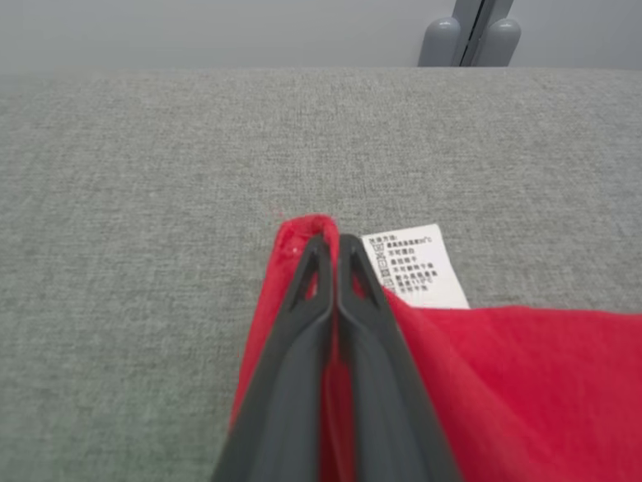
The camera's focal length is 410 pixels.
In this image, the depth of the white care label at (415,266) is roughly 5.1 inches.
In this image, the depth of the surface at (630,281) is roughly 4.9 inches.
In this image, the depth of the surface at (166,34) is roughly 17.6 inches.
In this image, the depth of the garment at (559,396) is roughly 4.1 inches.
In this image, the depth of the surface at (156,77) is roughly 8.0 inches.
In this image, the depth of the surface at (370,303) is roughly 3.3 inches.
